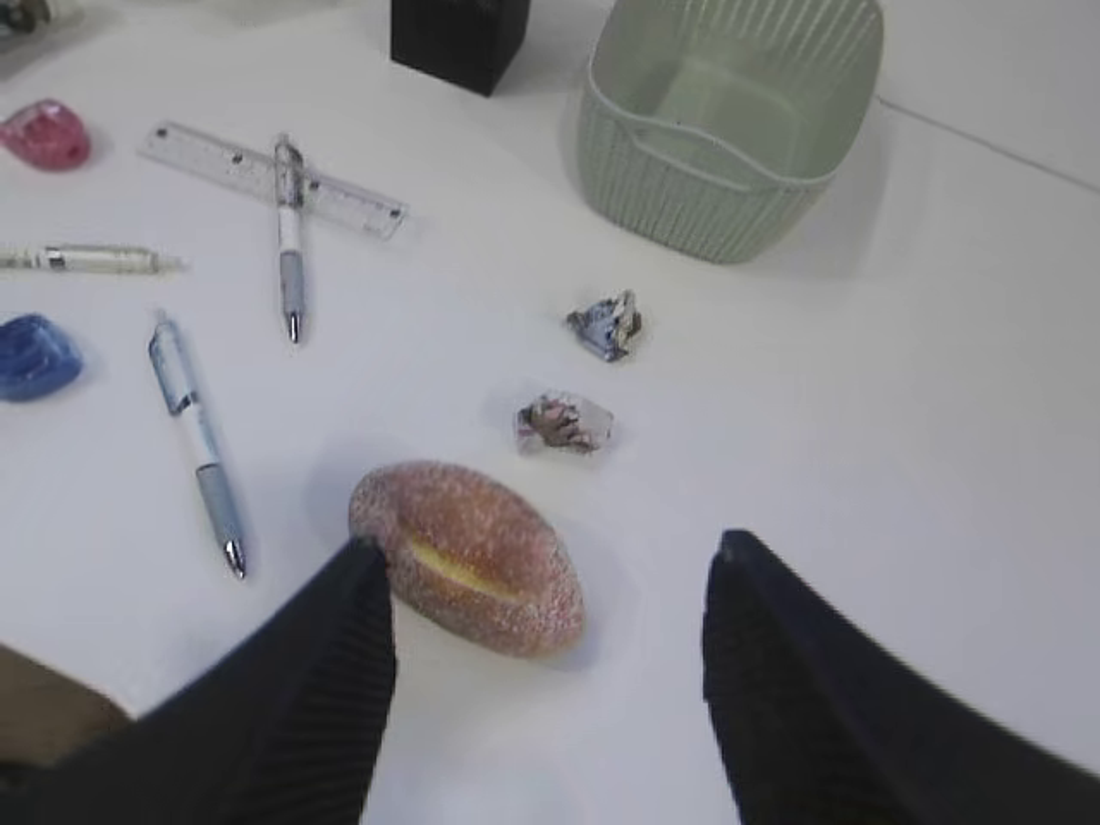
(1) From the viewpoint of someone standing in front of the camera but facing away from the lens, on which side, right or left, does the bread near x=478, y=562 sit relative to the ruler near x=234, y=167? Answer in JSON.
Solution: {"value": "right"}
(2) Would the ruler near x=234, y=167 sit on the left once the photo is rotated through 180 degrees? Answer in JSON.
Solution: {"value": "no"}
(3) Comparing closeness to the camera, which of these claims is a mistake: the bread near x=478, y=562 is nearer or the ruler near x=234, y=167 is nearer? Answer in JSON.
Solution: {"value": "the ruler is nearer"}
